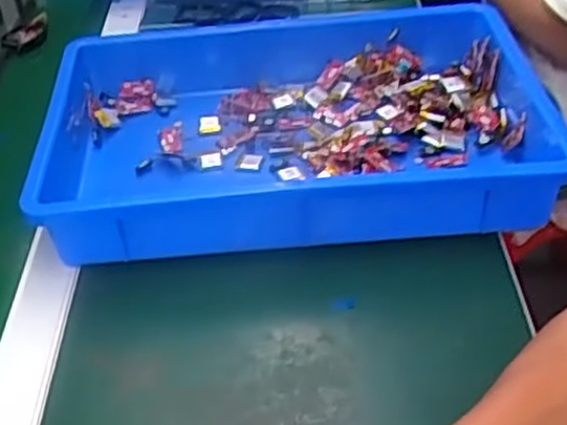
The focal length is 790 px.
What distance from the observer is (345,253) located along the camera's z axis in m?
0.561

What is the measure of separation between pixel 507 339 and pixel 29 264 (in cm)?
31.8

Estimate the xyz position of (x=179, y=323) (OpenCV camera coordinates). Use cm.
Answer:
(-7.0, 7.4, 52.7)

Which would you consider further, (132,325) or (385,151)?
(385,151)

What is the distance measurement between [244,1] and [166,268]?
425 millimetres

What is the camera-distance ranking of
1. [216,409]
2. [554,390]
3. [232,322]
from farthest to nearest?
[232,322] → [216,409] → [554,390]

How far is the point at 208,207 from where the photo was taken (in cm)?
52.1

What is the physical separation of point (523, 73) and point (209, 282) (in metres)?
0.307

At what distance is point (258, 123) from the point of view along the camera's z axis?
2.211 feet

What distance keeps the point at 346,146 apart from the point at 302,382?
0.217 m

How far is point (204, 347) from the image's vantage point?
508 mm

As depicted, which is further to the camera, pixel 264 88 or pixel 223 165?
pixel 264 88

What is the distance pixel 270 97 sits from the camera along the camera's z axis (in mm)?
708

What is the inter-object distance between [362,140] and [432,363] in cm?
20.6

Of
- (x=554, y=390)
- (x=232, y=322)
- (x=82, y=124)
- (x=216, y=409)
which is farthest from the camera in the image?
(x=82, y=124)

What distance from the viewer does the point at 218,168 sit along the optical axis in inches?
24.95

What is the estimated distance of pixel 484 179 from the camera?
520 mm

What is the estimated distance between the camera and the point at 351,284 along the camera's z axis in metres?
0.536

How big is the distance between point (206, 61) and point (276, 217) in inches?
9.55

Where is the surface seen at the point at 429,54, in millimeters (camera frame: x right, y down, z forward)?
(127, -138, 709)

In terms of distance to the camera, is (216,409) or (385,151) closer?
(216,409)

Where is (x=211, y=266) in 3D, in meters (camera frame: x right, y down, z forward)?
(-0.051, 0.038, 0.562)

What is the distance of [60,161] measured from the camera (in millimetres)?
642
